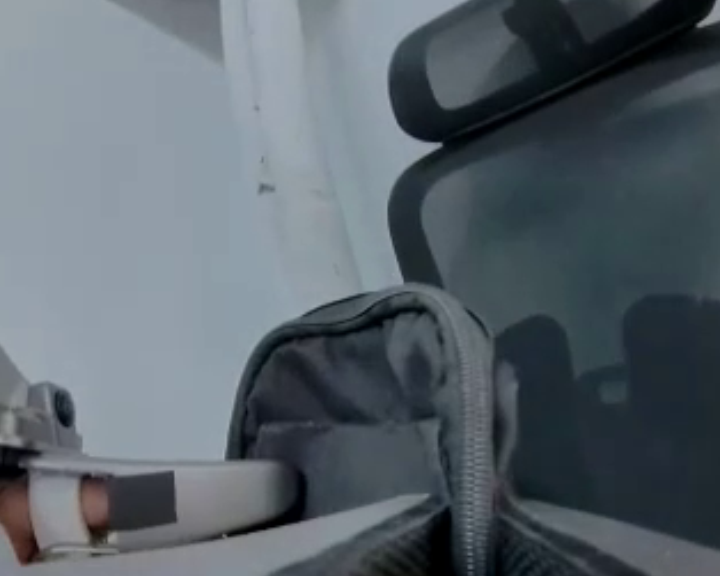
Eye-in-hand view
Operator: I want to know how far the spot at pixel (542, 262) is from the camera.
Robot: 0.307 meters.
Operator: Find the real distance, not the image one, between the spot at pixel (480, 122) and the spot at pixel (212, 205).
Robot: 0.789 meters.
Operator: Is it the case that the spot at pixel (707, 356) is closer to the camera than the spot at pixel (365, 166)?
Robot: Yes.
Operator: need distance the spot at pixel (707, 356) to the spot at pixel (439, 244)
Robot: 0.327 meters.
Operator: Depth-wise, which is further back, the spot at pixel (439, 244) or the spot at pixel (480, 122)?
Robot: The spot at pixel (439, 244).
